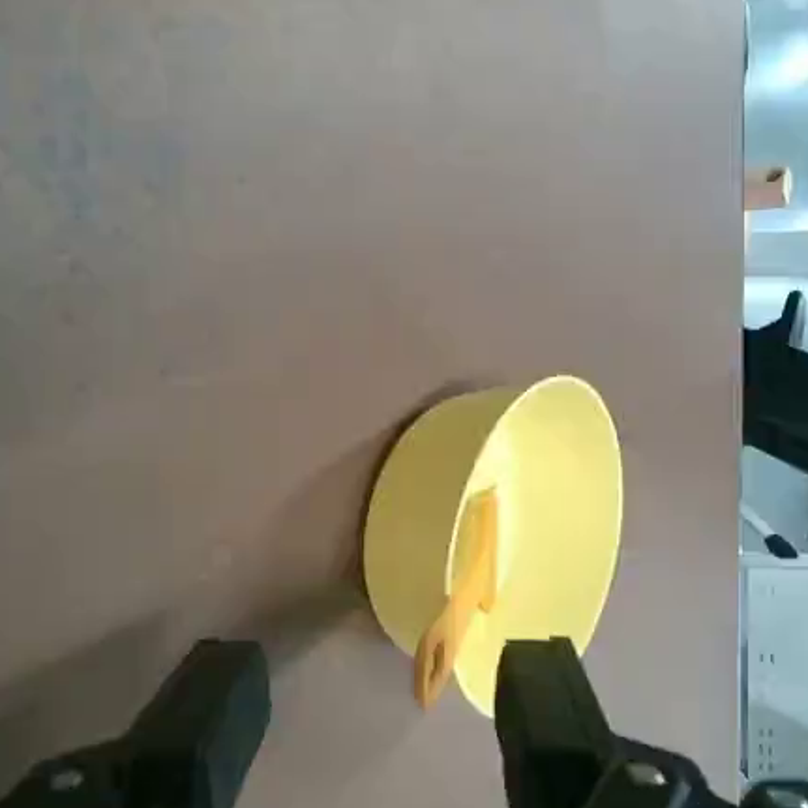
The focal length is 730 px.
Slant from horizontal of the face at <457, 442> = 76°
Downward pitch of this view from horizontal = 40°
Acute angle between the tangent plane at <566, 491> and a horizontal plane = 74°
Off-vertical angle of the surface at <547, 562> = 16°
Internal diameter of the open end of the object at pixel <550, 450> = 10.9 centimeters
